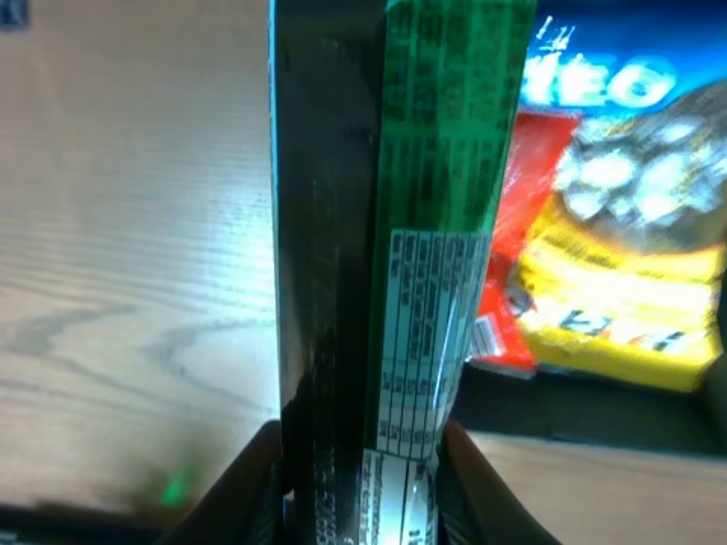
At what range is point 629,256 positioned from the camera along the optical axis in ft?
0.684

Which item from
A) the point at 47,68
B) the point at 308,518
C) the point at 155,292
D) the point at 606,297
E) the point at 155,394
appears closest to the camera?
the point at 308,518

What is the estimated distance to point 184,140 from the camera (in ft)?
0.837

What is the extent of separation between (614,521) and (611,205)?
24.4 cm

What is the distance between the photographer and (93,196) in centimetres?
27.4

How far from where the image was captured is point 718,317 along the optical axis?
0.735 ft

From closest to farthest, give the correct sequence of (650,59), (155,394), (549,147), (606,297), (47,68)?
1. (650,59)
2. (549,147)
3. (606,297)
4. (47,68)
5. (155,394)

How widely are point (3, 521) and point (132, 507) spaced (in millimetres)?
111

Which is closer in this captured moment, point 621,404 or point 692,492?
point 621,404

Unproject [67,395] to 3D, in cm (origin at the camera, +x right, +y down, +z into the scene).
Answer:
(-20.9, 8.7, 34.1)

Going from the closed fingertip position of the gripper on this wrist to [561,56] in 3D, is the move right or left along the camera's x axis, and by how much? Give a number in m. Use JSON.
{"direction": "right", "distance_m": 0.066}

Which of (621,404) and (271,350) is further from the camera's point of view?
(271,350)

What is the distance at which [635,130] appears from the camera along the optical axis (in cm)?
19.6

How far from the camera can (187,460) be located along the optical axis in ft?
1.167

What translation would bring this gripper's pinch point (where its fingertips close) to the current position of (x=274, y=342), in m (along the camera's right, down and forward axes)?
(-0.052, 0.010, 0.208)

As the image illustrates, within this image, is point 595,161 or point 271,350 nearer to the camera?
point 595,161

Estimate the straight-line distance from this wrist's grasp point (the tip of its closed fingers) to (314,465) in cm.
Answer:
2.0

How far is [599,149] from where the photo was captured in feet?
0.666

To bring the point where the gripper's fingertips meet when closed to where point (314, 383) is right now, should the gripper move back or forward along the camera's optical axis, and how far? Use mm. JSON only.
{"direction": "back", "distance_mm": 22}

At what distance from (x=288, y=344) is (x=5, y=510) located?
476 mm

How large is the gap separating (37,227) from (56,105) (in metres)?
0.077

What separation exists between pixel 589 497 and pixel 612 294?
0.184 m

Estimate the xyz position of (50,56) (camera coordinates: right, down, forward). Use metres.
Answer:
(-0.158, -0.109, 0.244)

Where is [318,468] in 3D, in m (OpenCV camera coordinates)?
(-0.007, 0.030, 0.076)

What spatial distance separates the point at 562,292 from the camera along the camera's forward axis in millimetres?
224

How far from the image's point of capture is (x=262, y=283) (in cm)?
28.7

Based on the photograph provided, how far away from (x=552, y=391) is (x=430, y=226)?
0.654ft
